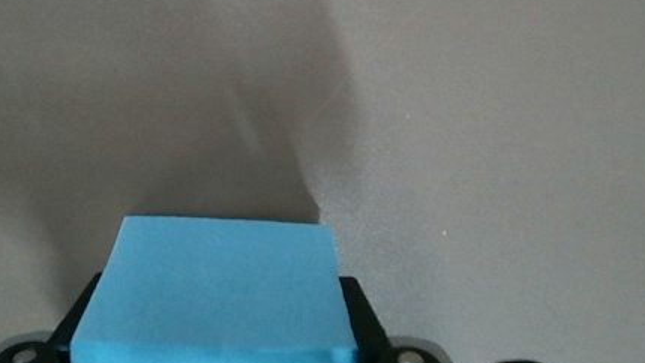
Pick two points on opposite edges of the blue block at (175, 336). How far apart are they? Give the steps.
True span ≈ 5.6 cm
Edge pixels: (74, 337), (351, 335)
Span in the image = √((351 − 74)² + (337 − 335)²) = 277 px
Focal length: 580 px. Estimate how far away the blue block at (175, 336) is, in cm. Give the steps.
Distance = focal length × true span ÷ span in the image = 580 × 5.6 ÷ 277 = 11.7 cm
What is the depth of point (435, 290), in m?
0.189
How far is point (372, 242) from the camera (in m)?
0.182
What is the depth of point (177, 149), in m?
0.166
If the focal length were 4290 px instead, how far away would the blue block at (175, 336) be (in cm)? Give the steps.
Distance = focal length × true span ÷ span in the image = 4290 × 5.6 ÷ 277 = 86.7 cm
